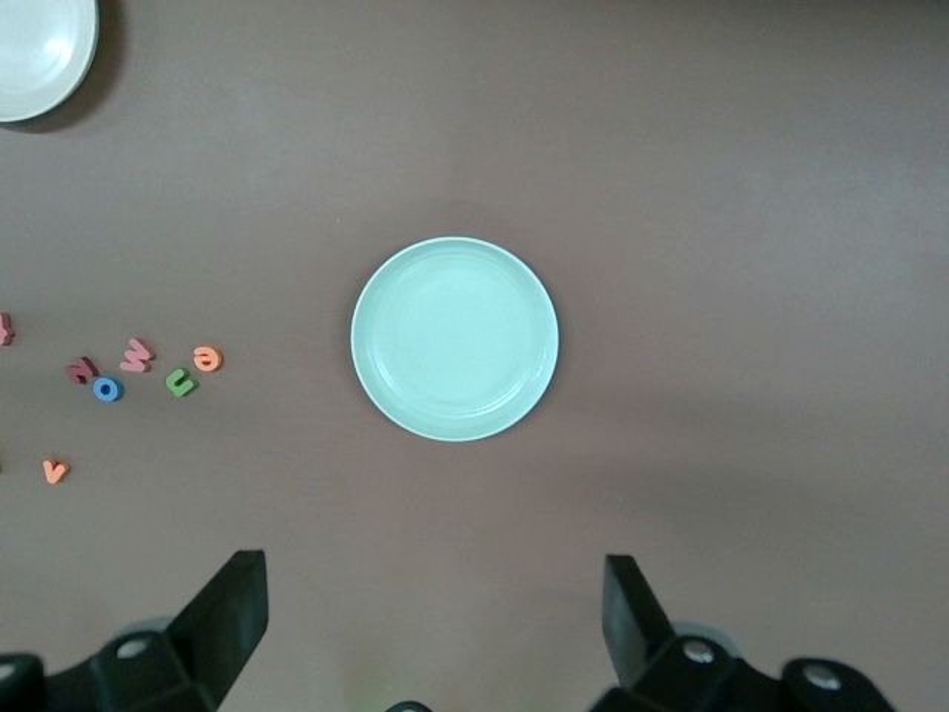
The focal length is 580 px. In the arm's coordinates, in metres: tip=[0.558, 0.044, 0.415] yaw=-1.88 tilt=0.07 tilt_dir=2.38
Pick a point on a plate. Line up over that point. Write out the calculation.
Plate: pixel (455, 340)
Going straight down, the gripper lands at: (475, 345)
Gap right in the picture ≈ -0.019 m
Gap up in the picture ≈ 0.004 m
Picture right, in the arm's axes = (cos(yaw), sin(yaw)) = (cos(-1.88), sin(-1.88)) = (-0.304, -0.953)
Picture up, in the arm's axes = (-sin(yaw), cos(yaw)) = (0.953, -0.304)
Move = gap right × picture right + gap up × picture up = -0.019 × (-0.304, -0.953) + 0.004 × (0.953, -0.304) = (0.010, 0.017) m
Target = tip + move = (0.558, 0.044) + (0.010, 0.017) = (0.568, 0.061) m
Distance to move = √(0.010² + 0.017²) = 0.01972 m
Already lined up (within 0.02 m)? 0.01972 < 0.02, so yes
